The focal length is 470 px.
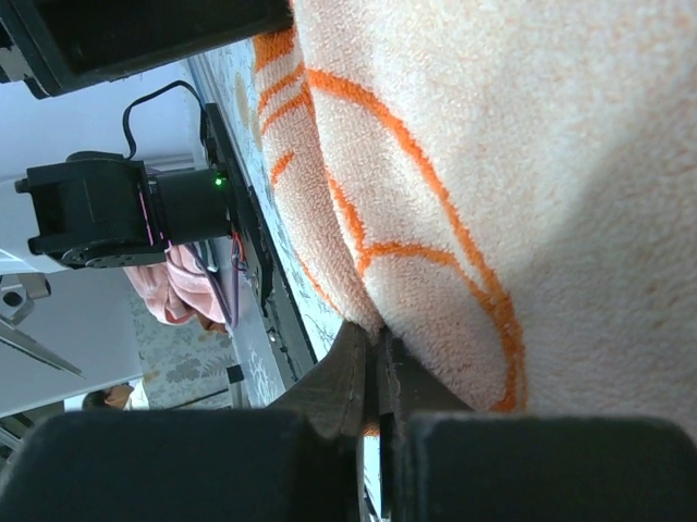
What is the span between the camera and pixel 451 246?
4.03 inches

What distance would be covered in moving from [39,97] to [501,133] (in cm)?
16.5

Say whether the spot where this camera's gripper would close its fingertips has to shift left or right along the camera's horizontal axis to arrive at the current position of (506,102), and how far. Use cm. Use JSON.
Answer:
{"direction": "right", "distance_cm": 1.9}

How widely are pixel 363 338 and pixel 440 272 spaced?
28 mm

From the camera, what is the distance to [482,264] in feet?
0.314

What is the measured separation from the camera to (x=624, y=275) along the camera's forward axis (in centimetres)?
6.6

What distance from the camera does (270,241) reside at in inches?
14.17

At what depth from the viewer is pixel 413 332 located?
0.373 ft

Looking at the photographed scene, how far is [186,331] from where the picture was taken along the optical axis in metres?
2.235

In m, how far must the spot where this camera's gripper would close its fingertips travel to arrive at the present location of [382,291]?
0.031

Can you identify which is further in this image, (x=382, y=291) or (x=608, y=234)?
(x=382, y=291)

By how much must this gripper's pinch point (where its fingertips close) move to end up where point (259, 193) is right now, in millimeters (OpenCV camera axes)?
(-75, -70, 213)

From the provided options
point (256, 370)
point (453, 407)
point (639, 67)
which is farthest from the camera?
point (256, 370)

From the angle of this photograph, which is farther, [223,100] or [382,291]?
[223,100]

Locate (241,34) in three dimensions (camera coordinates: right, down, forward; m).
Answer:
(-0.037, -0.079, 0.166)

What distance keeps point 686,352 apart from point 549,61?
0.152ft

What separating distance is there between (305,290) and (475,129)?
22.2 cm

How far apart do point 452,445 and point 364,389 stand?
0.055m

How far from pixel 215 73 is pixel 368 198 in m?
0.364

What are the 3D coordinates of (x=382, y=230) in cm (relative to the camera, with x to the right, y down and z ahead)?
(0.9, -0.8, 11.8)

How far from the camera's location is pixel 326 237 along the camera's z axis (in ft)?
0.451

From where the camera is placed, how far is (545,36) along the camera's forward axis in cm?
7.0

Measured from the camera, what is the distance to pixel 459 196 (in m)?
0.097

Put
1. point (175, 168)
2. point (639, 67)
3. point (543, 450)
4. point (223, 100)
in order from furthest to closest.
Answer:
point (175, 168) > point (223, 100) > point (639, 67) > point (543, 450)

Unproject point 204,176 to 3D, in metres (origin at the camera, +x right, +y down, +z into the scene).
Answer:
(-0.123, -0.072, 0.415)

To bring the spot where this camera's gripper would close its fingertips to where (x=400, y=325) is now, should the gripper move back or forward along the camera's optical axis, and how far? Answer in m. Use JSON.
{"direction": "back", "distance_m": 0.032}
